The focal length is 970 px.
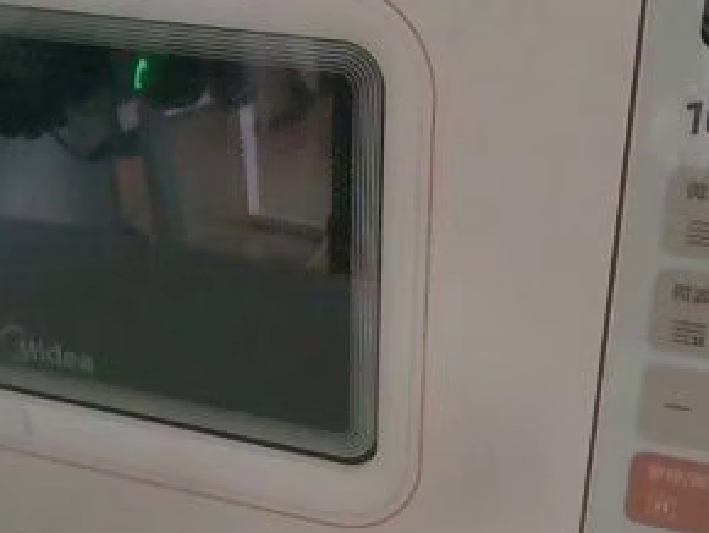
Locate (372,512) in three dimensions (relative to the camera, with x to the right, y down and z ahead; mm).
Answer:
(6, 74, 291)

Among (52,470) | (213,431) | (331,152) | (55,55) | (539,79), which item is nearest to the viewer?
(539,79)

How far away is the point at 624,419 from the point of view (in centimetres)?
24.7

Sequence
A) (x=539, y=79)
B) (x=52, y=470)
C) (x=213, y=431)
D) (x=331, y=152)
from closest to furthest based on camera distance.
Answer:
1. (x=539, y=79)
2. (x=331, y=152)
3. (x=213, y=431)
4. (x=52, y=470)

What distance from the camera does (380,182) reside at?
0.26 m

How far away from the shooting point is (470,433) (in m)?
0.27

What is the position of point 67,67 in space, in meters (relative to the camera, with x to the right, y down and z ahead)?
(-0.078, -0.055, 0.281)

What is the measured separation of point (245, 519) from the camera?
311 mm

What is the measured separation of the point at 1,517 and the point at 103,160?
14.2 cm

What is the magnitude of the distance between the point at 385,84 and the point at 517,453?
10.6cm

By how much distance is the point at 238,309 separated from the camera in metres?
0.29

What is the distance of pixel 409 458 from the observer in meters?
0.28

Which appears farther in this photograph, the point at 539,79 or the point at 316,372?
the point at 316,372

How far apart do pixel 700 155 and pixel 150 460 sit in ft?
0.65

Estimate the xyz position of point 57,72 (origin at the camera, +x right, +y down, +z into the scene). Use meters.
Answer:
(-0.081, -0.054, 0.283)

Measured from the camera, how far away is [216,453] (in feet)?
1.01

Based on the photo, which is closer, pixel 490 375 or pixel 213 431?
pixel 490 375

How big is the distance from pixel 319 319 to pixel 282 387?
0.090 ft

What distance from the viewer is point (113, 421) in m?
0.32

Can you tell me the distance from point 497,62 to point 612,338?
2.98 inches

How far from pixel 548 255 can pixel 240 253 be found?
0.09m

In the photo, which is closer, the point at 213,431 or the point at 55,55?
the point at 55,55

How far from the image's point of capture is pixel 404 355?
26.9 cm
